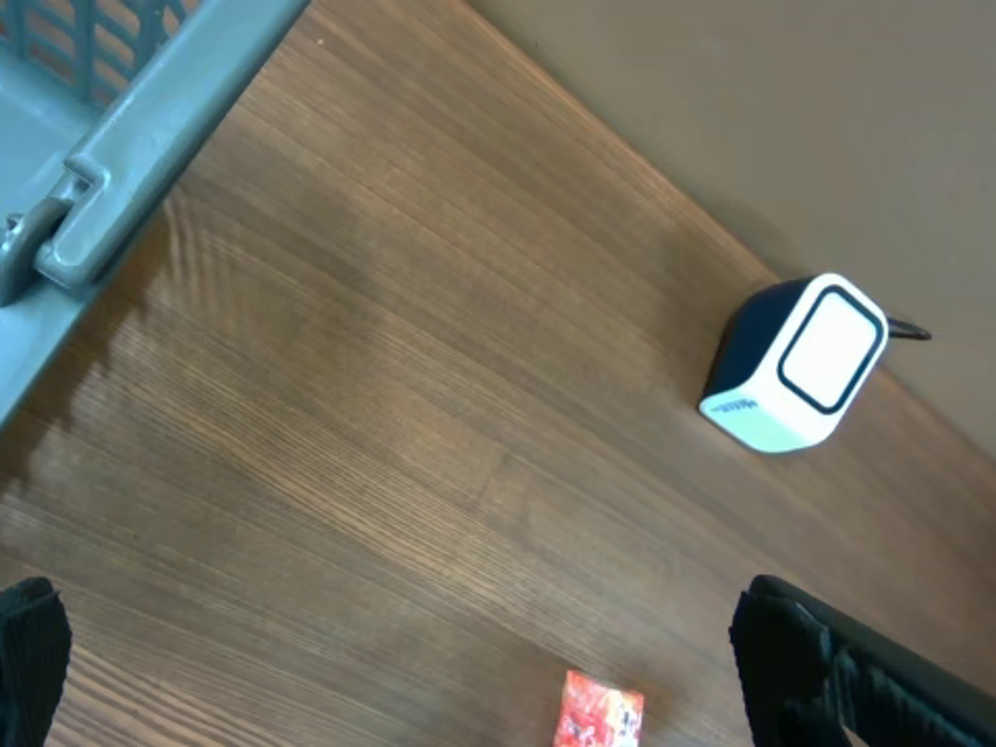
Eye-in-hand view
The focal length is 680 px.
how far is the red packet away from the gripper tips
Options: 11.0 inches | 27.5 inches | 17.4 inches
17.4 inches
